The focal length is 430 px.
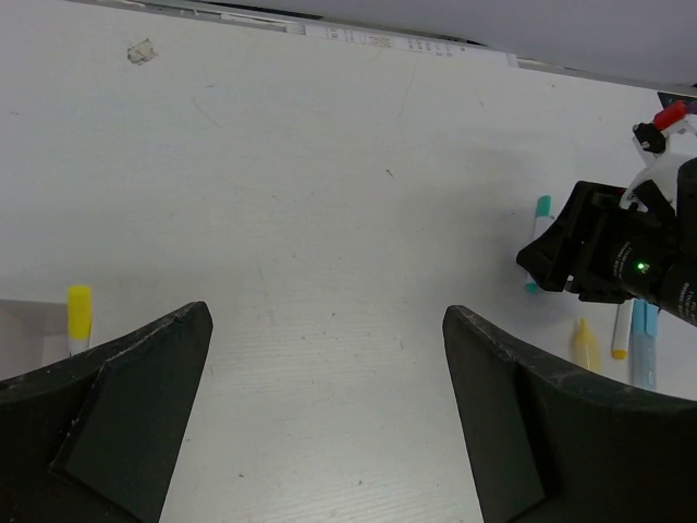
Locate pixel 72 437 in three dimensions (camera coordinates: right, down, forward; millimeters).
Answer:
(-48, 31, 76)

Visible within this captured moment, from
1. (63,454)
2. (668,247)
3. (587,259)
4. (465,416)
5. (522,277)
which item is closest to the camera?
(63,454)

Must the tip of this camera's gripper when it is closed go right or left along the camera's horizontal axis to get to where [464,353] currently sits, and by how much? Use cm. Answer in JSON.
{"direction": "right", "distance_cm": 4.2}

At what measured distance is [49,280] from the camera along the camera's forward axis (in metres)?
0.322

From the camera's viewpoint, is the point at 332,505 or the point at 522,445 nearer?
the point at 522,445

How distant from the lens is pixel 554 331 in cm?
44.4

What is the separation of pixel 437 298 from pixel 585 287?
0.128 meters

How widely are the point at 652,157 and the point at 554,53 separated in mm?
355

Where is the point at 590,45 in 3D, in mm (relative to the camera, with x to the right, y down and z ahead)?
(353, -311, 596)

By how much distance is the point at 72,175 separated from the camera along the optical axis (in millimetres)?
351

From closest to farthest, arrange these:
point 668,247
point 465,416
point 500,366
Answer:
point 500,366 → point 465,416 → point 668,247

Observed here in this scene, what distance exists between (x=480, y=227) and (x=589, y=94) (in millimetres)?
309

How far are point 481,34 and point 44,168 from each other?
530mm

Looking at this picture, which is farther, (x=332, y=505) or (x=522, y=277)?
(x=522, y=277)

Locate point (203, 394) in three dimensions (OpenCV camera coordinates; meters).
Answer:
(-0.106, 0.100, 0.328)

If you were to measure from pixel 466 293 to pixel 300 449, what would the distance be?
0.217 metres

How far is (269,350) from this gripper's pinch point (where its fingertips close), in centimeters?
21.8

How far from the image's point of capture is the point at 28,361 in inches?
11.72

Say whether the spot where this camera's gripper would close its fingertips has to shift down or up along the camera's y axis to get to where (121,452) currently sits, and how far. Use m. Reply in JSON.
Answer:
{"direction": "down", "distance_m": 0.024}

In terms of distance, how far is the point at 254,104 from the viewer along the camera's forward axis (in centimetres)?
42.4

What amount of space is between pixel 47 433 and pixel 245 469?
28.2 centimetres

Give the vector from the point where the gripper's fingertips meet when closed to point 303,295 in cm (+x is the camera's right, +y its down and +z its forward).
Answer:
(-2.7, 1.0, 22.7)

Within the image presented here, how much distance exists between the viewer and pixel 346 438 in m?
0.349

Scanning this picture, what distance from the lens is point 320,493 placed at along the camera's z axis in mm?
330

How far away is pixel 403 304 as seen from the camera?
15.84 inches

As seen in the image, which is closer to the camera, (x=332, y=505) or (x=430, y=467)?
(x=332, y=505)

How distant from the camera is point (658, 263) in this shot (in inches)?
12.00
